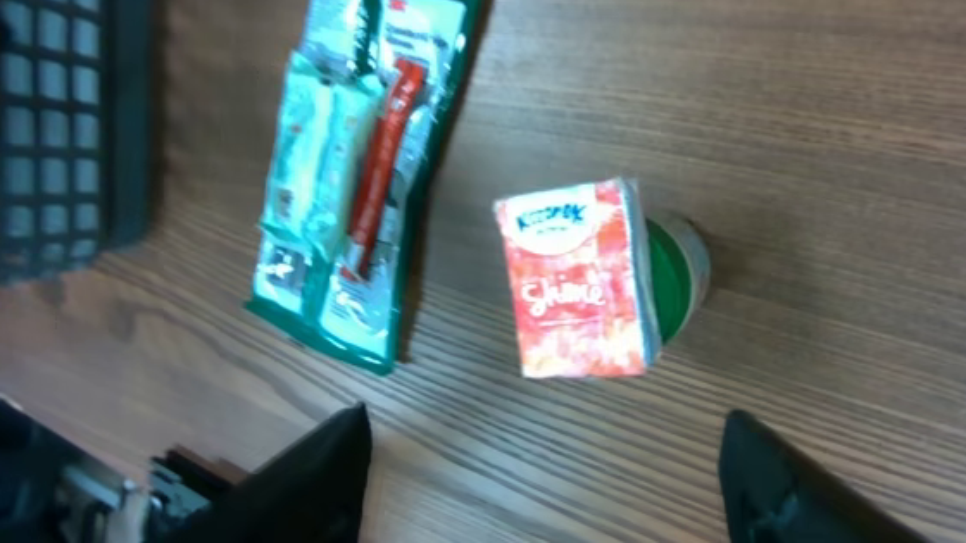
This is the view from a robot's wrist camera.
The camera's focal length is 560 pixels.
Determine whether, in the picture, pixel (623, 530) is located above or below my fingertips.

below

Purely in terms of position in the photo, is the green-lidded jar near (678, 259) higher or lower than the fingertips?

higher

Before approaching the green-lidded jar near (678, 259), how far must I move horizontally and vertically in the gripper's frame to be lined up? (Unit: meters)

right by 0.055 m and down by 0.037 m

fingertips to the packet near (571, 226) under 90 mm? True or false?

false

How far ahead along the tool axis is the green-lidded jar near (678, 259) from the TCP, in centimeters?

13.8 cm

